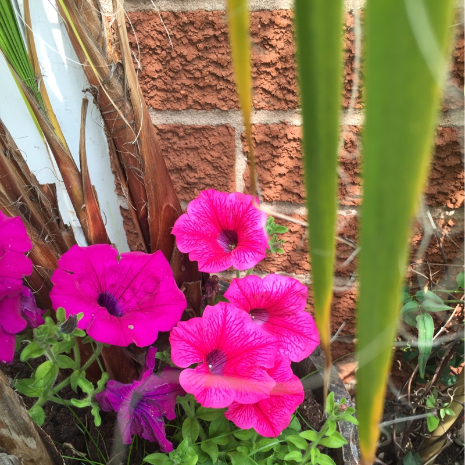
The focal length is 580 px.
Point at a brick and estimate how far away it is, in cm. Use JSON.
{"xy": [213, 64], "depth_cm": 50.6}
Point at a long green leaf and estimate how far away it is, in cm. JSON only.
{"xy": [424, 340], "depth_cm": 48.7}
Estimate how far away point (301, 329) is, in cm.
41.6
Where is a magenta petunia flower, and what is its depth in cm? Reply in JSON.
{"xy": [117, 294], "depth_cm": 41.2}
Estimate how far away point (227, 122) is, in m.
0.53
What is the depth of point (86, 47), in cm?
37.9
